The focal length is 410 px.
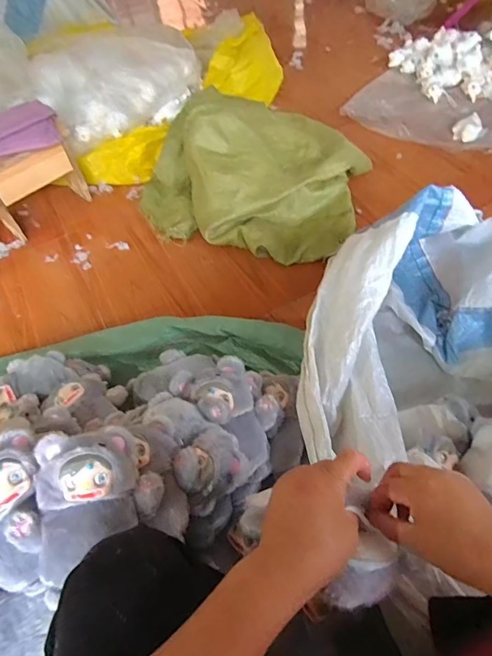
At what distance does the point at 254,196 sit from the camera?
109.6 centimetres

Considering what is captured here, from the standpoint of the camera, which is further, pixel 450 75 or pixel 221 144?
pixel 450 75

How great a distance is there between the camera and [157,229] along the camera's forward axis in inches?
47.55

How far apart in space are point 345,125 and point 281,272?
0.718 m

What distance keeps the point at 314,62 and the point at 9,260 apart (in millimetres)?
1474

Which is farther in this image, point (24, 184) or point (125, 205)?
point (125, 205)

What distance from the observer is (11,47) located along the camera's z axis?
1487mm

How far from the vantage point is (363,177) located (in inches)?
49.99

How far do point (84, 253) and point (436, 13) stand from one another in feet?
6.701

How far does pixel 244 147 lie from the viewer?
1.098m

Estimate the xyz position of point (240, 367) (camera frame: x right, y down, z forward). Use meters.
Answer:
(-0.009, 0.066, 0.685)

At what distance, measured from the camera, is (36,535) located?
491 millimetres

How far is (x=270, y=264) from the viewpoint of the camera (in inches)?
42.81

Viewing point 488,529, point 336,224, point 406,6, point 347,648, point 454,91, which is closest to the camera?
point 488,529

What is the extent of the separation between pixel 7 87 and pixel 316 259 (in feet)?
3.894

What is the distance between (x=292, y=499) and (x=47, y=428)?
50.4 centimetres

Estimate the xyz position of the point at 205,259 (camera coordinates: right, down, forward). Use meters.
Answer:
(-0.111, -0.189, 1.128)

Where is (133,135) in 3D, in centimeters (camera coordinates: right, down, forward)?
(-35.8, -61.5, 130.7)

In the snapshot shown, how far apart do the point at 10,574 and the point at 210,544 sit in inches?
10.76

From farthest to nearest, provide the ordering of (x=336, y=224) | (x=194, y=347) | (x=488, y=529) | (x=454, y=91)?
(x=454, y=91)
(x=336, y=224)
(x=194, y=347)
(x=488, y=529)

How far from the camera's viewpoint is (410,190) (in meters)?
1.248

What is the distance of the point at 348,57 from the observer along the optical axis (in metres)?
1.853
